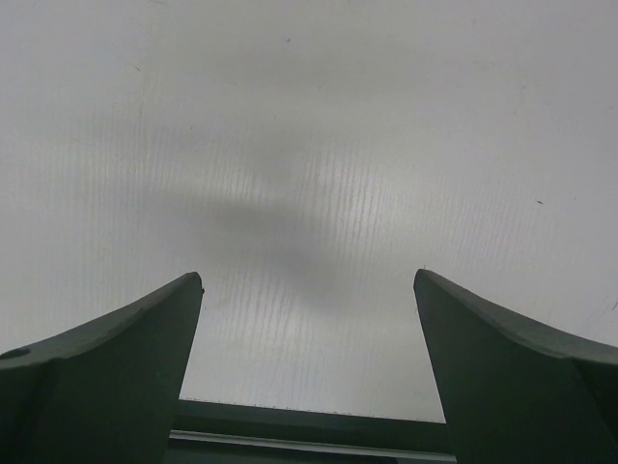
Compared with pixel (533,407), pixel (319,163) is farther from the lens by 189 mm.
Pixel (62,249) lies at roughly 255 mm from the camera.
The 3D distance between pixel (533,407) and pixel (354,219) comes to 200 mm.
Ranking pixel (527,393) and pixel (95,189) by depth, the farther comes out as pixel (95,189).
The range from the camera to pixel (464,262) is 280 mm.
